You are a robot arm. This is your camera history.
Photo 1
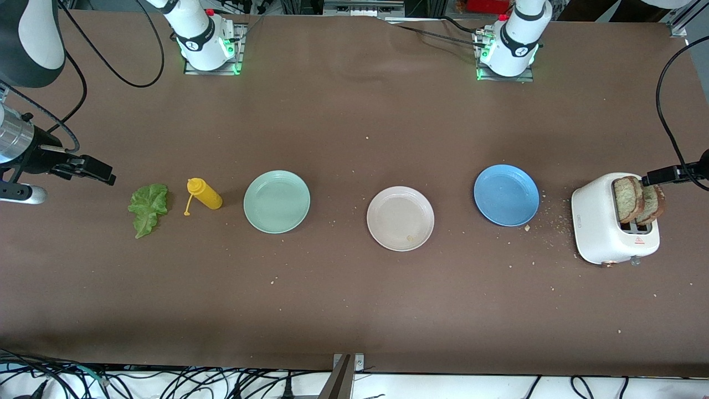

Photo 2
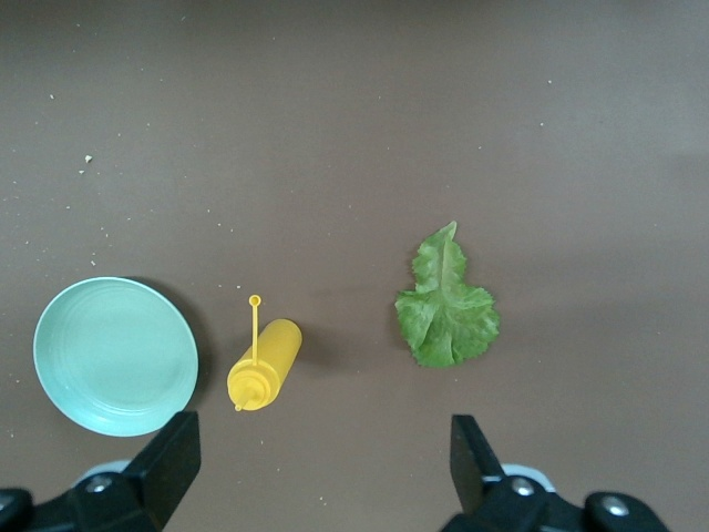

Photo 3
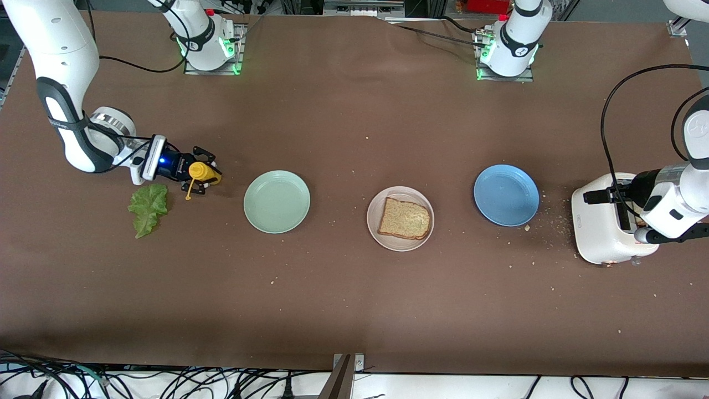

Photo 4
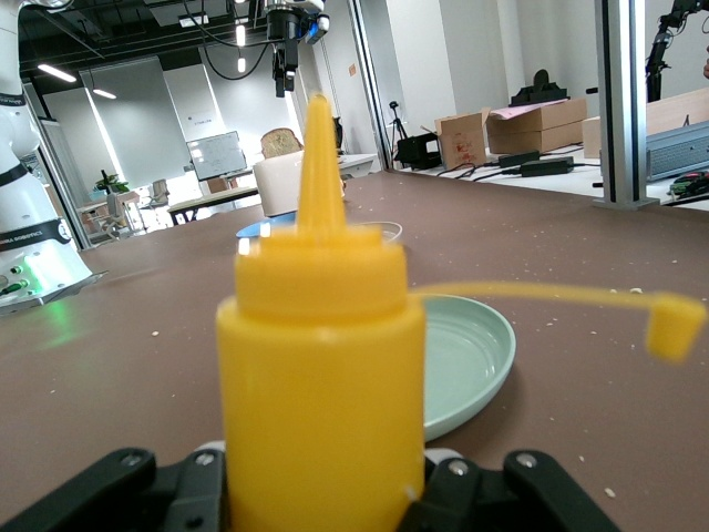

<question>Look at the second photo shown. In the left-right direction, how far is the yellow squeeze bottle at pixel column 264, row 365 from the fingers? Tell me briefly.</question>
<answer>My estimate is 0.070 m left.</answer>
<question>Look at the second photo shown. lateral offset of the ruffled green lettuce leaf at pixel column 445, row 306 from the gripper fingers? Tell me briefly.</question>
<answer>Around 0.117 m right.</answer>
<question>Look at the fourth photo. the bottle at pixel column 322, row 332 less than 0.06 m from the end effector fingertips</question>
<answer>no</answer>
